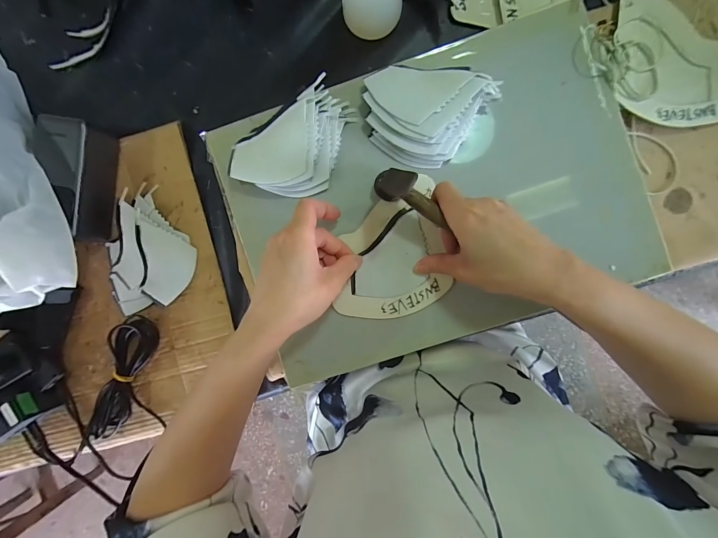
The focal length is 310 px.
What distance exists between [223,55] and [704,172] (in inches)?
21.67

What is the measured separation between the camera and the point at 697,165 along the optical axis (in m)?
0.322

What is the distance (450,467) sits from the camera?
0.203m

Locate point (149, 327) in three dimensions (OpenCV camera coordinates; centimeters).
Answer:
(-25.2, 7.1, 36.7)

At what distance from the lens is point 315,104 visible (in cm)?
30.4

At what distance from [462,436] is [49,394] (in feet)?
1.540

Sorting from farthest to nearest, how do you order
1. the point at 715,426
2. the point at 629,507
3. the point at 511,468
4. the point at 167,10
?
the point at 167,10
the point at 715,426
the point at 511,468
the point at 629,507

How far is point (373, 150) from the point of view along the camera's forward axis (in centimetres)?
31.9

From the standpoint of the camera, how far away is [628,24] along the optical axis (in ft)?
1.023

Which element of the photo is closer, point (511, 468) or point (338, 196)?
point (511, 468)

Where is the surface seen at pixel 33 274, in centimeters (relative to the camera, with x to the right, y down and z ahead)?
(-30.5, 0.5, 28.6)

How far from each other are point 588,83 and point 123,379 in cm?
60.3

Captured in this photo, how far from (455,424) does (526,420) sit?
48 millimetres

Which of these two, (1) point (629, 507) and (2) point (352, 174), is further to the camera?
(2) point (352, 174)

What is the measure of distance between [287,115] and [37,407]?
438 millimetres

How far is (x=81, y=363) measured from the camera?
38.3cm

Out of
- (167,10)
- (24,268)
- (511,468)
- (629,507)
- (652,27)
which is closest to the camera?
(629,507)

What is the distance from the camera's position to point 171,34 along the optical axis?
1.229 ft

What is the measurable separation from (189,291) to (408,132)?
312 millimetres

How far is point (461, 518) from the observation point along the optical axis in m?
0.177

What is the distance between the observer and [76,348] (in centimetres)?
38.3

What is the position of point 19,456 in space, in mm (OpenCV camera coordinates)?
(-426, 236, 384)

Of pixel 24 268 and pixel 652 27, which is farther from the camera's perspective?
pixel 652 27
